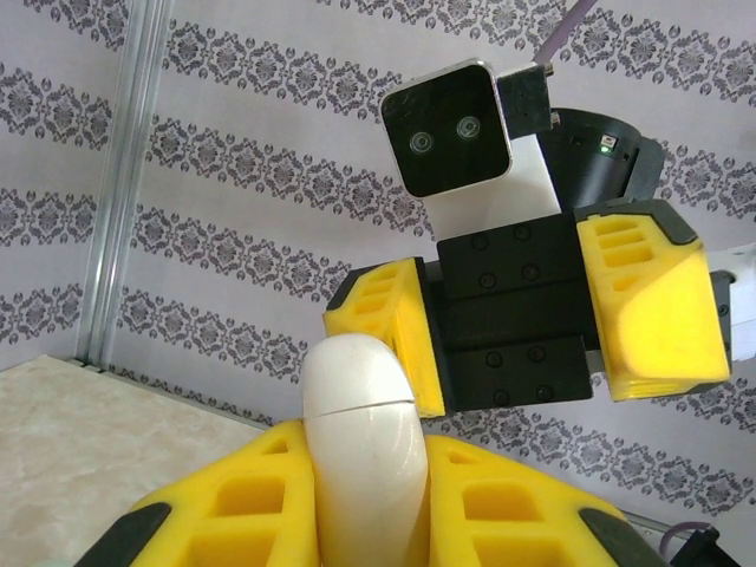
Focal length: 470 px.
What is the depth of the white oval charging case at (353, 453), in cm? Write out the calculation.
True size ≈ 2.0 cm
Edge pixels: (313, 459), (424, 444)
Apparent size = sqrt((424 - 313)^2 + (459 - 444)^2) = 112 px
Depth = focal length * true size / apparent size = 470 * 2.0 / 112 = 8.4 cm
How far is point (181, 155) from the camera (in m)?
0.69
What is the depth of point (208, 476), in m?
0.07
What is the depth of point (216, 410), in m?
0.69
